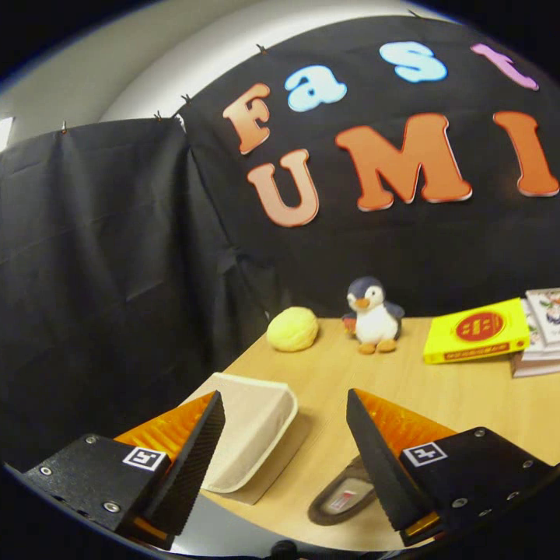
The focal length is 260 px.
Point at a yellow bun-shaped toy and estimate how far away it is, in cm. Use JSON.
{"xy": [294, 327], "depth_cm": 77.0}
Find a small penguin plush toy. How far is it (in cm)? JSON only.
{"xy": [377, 316], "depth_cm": 65.9}
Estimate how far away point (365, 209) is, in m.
0.775
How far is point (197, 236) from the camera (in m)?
1.155
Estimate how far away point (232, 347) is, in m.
1.264
